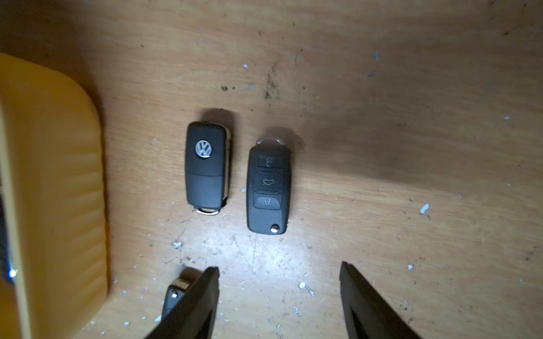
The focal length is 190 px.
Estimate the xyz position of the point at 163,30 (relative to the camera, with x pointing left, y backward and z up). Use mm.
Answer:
(87, -147, 99)

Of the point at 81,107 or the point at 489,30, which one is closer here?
the point at 489,30

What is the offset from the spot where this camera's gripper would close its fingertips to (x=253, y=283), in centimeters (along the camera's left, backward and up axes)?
(2.0, -7.4, -4.6)

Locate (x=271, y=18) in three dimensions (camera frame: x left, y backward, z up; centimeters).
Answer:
(0.3, -13.5, 10.0)

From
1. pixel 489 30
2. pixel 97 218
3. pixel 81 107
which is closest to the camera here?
pixel 489 30

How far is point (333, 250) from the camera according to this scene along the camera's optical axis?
155 millimetres

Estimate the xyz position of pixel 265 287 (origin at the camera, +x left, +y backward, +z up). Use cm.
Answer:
(0.8, -16.8, -9.9)

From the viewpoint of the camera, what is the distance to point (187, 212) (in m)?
0.168

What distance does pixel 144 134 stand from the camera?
0.162 metres

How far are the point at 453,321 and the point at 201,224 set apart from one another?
217 mm

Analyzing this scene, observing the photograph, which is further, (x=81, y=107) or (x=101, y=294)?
(x=101, y=294)

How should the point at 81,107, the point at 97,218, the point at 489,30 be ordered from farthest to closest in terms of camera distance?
1. the point at 97,218
2. the point at 81,107
3. the point at 489,30

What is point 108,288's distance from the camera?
0.192 metres

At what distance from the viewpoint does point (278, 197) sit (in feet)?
0.450

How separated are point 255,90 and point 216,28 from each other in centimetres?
5.1

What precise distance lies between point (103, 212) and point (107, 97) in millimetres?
95

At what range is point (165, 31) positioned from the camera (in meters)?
0.147

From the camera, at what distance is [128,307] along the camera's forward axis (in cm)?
19.3

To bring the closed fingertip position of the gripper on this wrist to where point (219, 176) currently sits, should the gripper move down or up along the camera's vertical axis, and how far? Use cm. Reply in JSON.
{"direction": "up", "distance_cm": 4.4}

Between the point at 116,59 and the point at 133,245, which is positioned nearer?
the point at 116,59

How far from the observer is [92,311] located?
0.557 ft

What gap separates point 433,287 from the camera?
0.486ft

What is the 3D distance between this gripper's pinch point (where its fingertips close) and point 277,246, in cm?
6.7

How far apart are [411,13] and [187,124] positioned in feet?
0.573

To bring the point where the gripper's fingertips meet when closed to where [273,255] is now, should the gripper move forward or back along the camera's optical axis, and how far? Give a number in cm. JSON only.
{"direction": "forward", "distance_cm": 6.8}

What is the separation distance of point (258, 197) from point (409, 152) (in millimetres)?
112

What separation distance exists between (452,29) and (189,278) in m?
0.271
